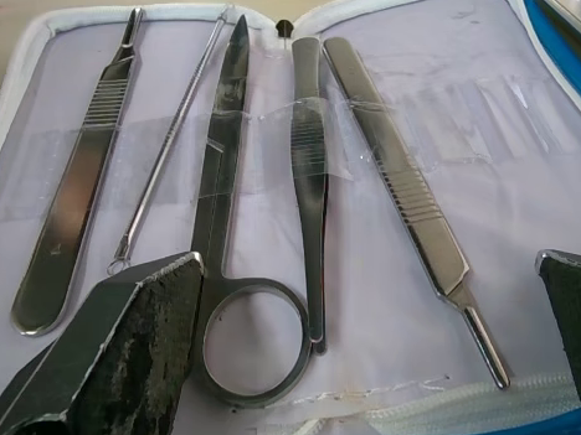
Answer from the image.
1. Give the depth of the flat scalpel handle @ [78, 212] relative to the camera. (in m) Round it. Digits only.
0.12
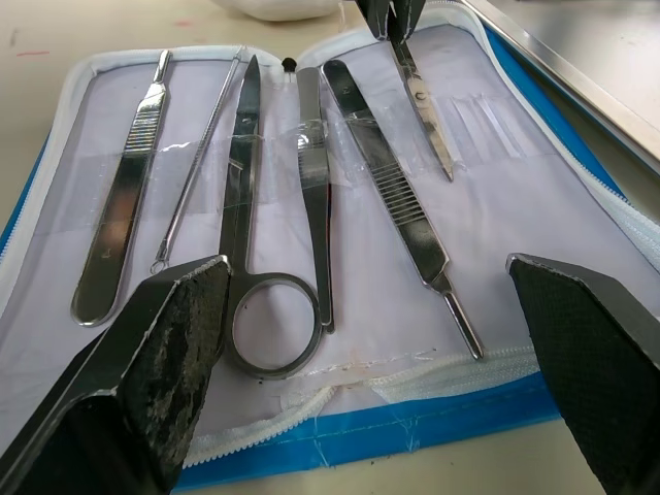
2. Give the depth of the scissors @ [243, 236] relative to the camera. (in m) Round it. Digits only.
0.12
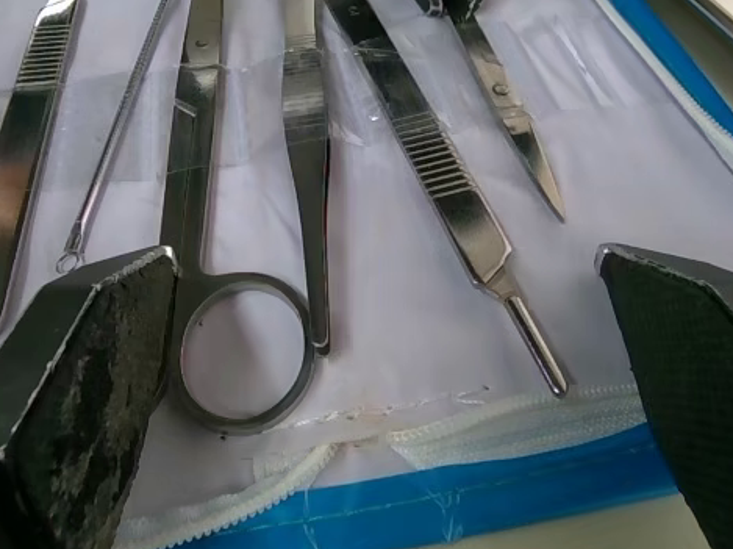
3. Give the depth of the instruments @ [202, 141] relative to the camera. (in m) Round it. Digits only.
0.12
